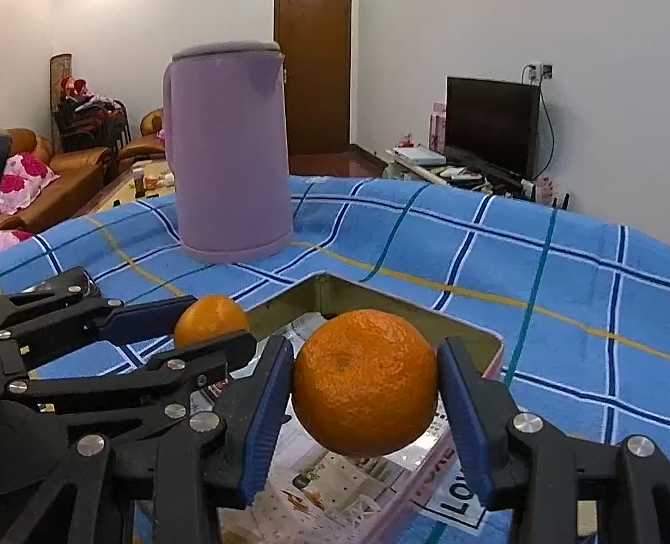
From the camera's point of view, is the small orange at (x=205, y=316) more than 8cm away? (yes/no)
yes

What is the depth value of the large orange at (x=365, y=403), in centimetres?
~10.3cm

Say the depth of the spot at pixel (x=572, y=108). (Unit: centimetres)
~137.9cm

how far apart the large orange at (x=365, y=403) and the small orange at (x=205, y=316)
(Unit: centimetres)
~10.2cm

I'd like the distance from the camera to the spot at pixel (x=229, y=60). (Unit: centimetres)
~32.8cm

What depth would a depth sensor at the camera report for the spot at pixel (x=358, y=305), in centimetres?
~29.1cm

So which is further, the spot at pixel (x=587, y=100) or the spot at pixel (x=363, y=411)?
the spot at pixel (x=587, y=100)

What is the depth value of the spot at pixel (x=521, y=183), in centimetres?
~158.5cm

